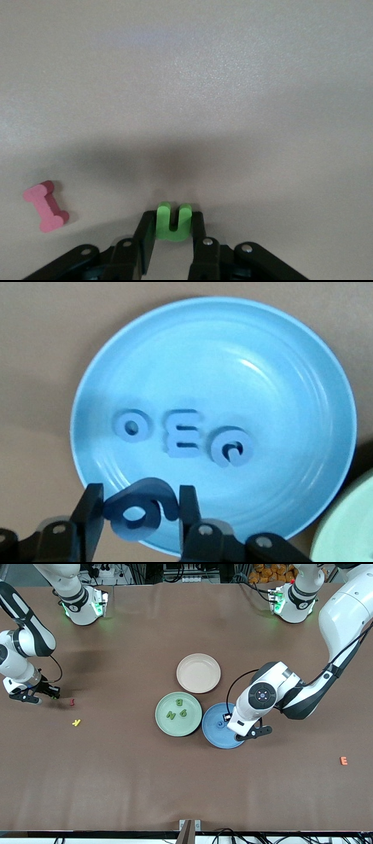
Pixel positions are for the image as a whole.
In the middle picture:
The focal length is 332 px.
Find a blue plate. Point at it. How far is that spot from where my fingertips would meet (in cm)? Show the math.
Where the fingertips would meet: at (140, 512), depth ≈ 16.4 cm
Blue plate: at (253, 375), depth ≈ 23.5 cm
Ahead = object depth − fingertip depth = 23.5 − 16.4 = 7.1 cm
Right of the fingertips ≈ 7.5 cm
Down from the fingertips ≈ -7.1 cm
Total distance = √(ahead² + right² + down²) = √(7.1² + 7.5² + (-7.1)²) = 12.5 cm
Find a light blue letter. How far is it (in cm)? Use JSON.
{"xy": [138, 513], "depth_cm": 14.6}
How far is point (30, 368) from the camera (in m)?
0.248
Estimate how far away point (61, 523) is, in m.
0.121
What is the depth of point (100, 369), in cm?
22.5
